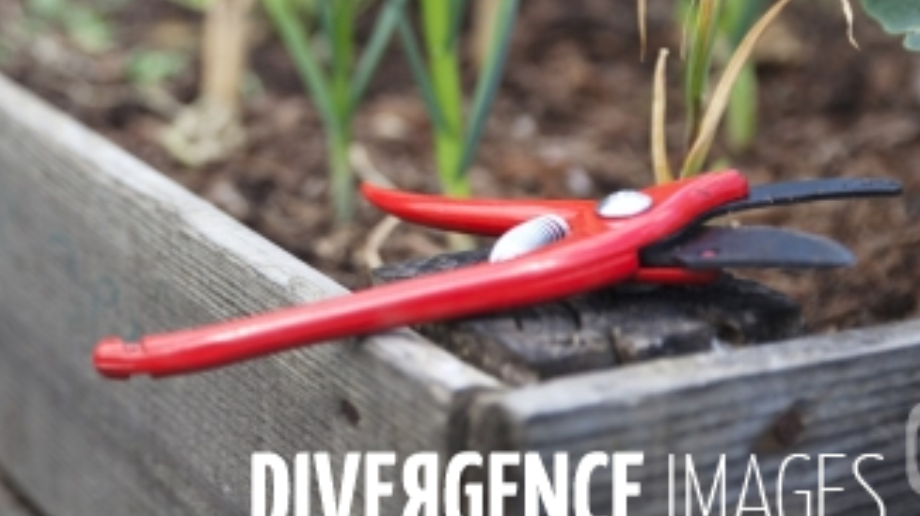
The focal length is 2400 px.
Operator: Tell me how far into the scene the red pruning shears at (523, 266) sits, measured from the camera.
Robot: 58.1 cm.
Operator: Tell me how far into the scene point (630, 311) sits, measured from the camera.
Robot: 59.3 cm.
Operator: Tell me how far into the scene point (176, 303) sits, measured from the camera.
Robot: 68.1 cm.
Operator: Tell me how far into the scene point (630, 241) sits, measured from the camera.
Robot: 58.5 cm.
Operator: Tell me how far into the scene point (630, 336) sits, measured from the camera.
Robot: 58.1 cm.
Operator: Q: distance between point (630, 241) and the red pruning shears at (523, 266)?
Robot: 2.8 cm.
